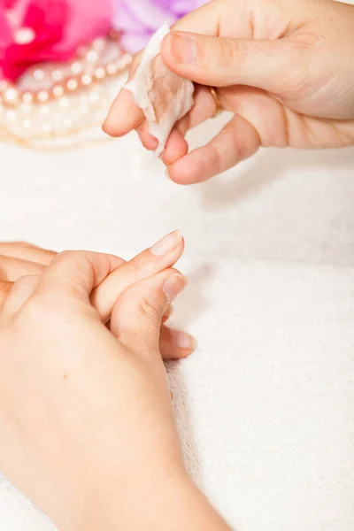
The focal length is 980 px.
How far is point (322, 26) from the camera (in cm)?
44.8
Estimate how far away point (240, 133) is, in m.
0.510
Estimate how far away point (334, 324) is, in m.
0.419
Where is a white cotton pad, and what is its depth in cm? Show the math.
Location: (160, 91)
Endpoints: (153, 35), (160, 154)
Apparent size = √((160 − 153)² + (154 − 35)²) = 119 px
Physical size ≈ 5.4 cm
Distance = focal length × physical size / apparent size = 980 × 5.4 / 119 = 44.5 cm
